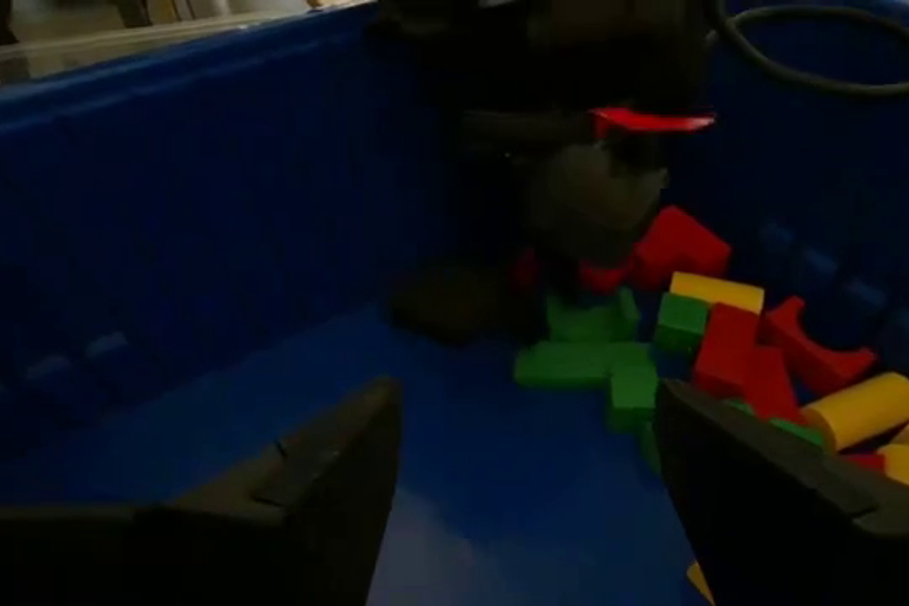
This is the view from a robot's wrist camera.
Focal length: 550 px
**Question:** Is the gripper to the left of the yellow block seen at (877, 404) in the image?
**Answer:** yes

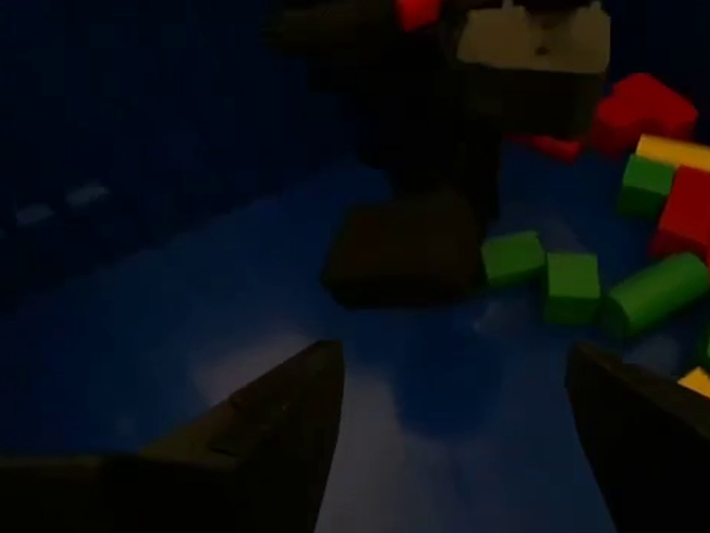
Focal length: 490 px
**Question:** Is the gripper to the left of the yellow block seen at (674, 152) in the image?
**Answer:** yes

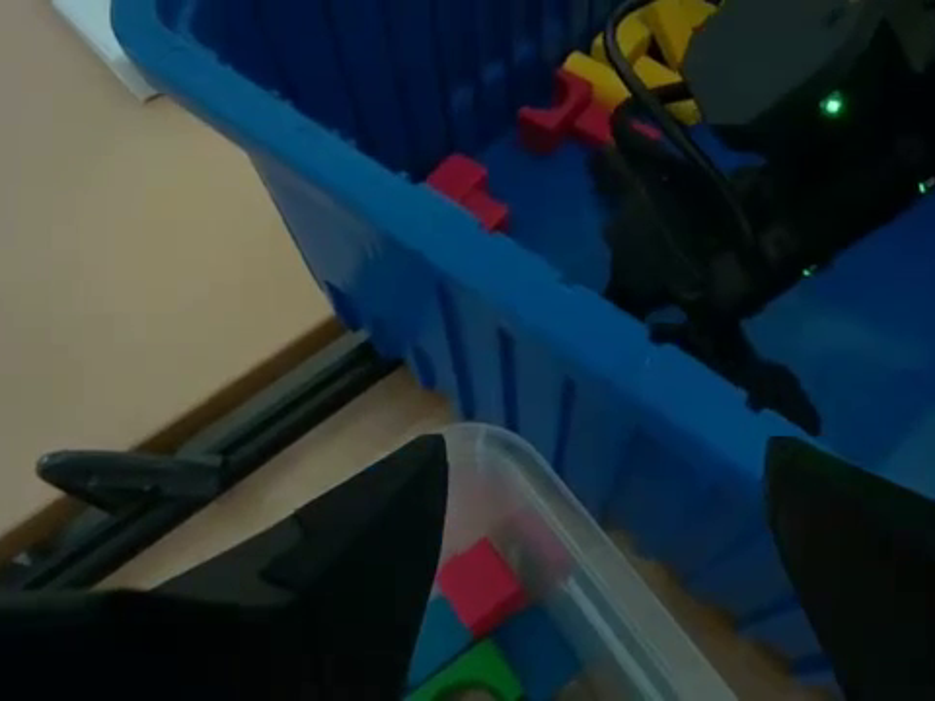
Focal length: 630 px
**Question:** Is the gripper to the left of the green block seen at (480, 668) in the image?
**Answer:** no

